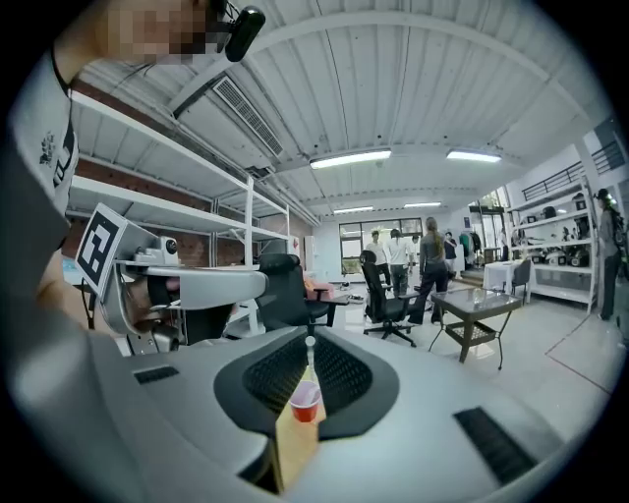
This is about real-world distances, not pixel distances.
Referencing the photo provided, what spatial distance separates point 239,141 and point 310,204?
8.837 feet

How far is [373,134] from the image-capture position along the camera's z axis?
171.1 cm

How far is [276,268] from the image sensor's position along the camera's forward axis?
46.08 inches

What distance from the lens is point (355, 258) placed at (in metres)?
4.47

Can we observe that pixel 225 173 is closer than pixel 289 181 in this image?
Yes

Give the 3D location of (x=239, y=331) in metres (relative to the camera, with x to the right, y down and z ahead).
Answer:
(-0.876, 0.947, 1.517)

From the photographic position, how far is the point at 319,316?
1486 mm

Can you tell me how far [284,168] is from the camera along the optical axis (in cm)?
229.9

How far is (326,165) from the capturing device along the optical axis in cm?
195.0

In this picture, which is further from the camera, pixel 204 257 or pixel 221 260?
pixel 221 260

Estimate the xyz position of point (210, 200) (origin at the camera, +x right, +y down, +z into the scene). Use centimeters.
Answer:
(-119.7, -58.8, 147.7)

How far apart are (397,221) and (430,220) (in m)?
2.90

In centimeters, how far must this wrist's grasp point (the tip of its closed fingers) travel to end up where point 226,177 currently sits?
139.7

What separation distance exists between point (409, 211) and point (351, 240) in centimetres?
217.0

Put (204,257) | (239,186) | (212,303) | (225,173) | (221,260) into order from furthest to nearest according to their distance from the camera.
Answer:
1. (221,260)
2. (204,257)
3. (239,186)
4. (225,173)
5. (212,303)

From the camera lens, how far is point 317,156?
2.16 m

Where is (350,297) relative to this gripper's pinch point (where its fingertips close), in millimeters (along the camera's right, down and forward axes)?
(796, 936, 2956)

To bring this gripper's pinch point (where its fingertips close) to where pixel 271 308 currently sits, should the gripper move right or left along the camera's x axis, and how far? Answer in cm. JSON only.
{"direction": "left", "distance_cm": 29.2}

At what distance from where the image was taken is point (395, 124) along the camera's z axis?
1466 millimetres

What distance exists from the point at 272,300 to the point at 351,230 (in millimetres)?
3907

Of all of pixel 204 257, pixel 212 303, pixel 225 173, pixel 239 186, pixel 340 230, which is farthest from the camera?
pixel 340 230

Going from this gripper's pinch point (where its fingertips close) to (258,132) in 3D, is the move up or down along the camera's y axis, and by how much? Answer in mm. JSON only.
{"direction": "up", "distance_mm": 1400}

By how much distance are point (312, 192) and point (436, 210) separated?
4041 millimetres

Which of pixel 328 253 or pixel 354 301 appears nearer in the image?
pixel 354 301

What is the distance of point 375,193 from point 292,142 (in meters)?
2.58

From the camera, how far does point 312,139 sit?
5.981 feet

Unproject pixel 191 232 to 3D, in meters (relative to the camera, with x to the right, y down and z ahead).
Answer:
(-1.277, -0.198, 1.283)
